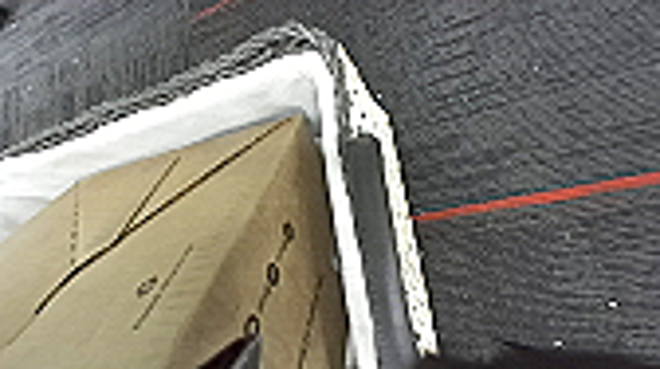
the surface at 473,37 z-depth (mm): 332
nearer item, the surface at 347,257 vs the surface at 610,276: surface at 347,257
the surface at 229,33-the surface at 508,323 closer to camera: surface at 508,323
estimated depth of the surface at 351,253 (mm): 175
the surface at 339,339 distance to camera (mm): 226
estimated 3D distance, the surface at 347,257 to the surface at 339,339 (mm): 82
